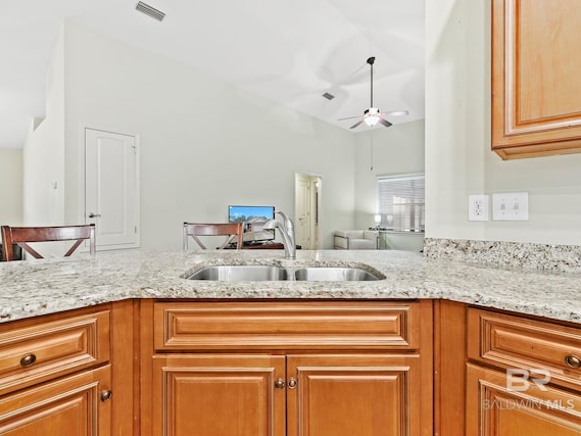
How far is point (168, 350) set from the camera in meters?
0.93

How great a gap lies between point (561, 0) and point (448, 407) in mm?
1313

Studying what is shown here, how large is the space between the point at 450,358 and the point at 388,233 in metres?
6.55

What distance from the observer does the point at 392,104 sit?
598 centimetres

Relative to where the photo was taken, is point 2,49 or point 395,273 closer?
point 395,273

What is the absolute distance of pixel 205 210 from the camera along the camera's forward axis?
4.59m

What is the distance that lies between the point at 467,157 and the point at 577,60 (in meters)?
0.50

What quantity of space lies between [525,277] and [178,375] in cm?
119

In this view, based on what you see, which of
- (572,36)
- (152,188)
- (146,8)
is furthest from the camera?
(152,188)

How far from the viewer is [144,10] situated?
127 inches

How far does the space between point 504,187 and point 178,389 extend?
4.84 ft

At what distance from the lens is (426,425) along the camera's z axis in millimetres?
949

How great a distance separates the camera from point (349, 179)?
7.64 metres

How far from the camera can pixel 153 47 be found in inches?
151

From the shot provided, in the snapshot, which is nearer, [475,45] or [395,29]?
[475,45]

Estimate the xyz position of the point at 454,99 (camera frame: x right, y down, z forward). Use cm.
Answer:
(76, -55, 146)

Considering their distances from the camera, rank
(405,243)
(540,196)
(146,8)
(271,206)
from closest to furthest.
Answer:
1. (540,196)
2. (146,8)
3. (271,206)
4. (405,243)

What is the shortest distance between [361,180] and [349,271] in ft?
21.3

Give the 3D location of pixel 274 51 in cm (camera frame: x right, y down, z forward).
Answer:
(-22, -223, 414)

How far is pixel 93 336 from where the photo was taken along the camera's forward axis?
87 cm

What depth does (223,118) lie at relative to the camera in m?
4.82

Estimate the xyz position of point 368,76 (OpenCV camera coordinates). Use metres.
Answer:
(1.21, -2.23, 4.91)

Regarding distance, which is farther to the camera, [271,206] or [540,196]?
[271,206]
